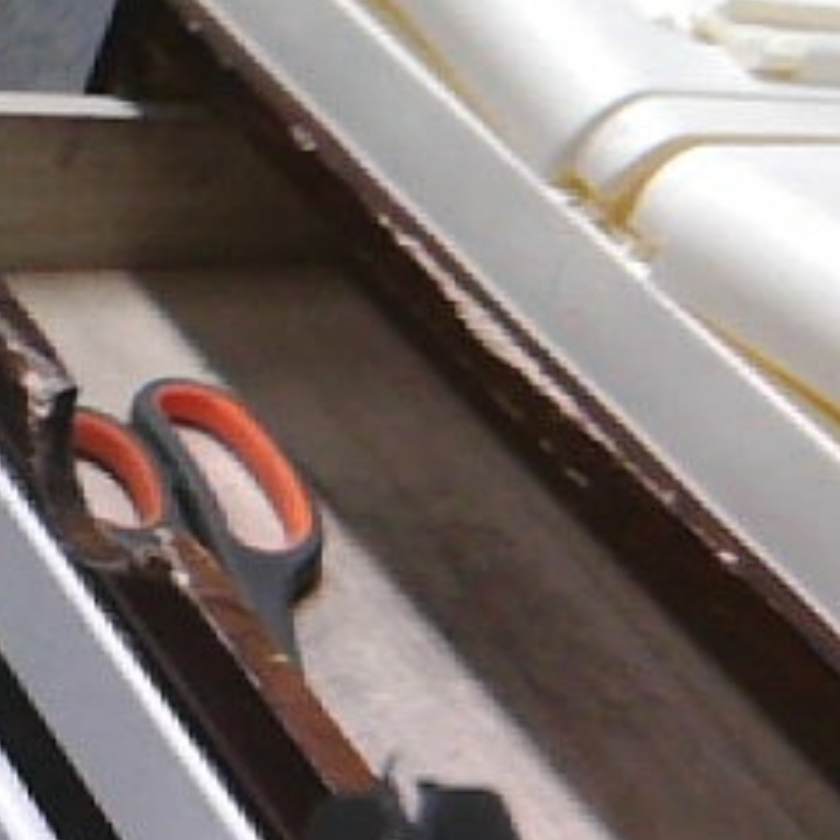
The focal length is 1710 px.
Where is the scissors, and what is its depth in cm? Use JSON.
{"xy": [183, 432], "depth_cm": 43.6}
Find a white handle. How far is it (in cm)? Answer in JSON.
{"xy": [145, 775], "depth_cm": 28.3}
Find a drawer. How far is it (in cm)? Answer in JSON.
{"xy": [533, 624], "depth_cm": 42.8}
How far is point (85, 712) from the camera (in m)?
0.296
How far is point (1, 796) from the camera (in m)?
0.268
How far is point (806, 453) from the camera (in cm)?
31.7
